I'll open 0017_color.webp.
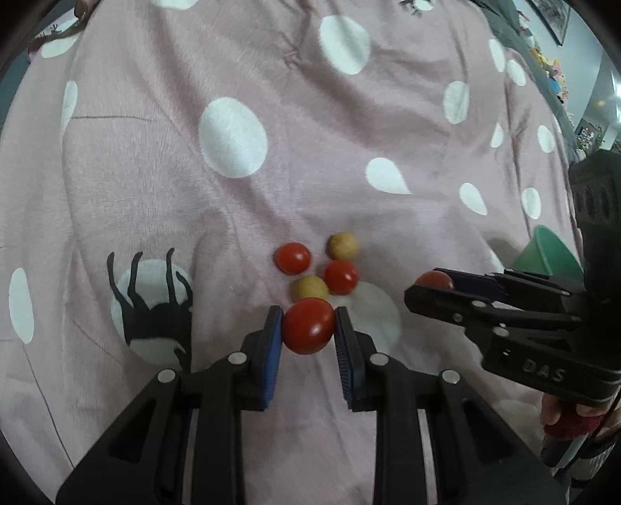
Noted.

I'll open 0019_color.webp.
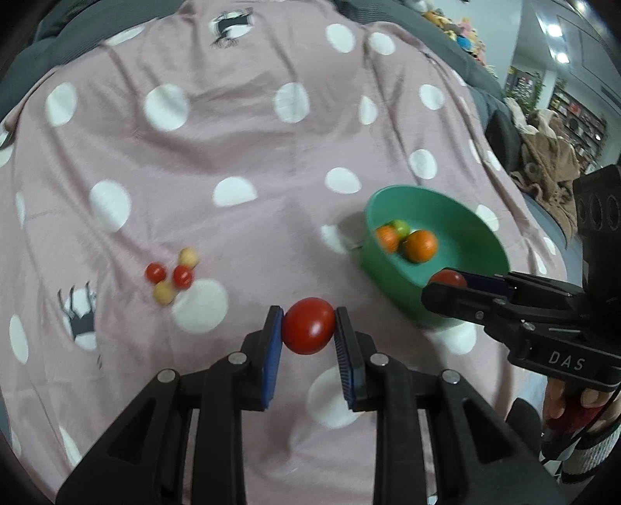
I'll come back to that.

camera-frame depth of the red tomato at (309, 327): 4.2 inches.
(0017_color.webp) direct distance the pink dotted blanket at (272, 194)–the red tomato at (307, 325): 5.0 inches.
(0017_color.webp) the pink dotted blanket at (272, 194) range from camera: 7.7 inches.
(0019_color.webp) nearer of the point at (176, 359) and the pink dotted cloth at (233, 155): The point at (176, 359).
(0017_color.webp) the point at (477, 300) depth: 3.9 inches.
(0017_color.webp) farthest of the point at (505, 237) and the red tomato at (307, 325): The point at (505, 237).
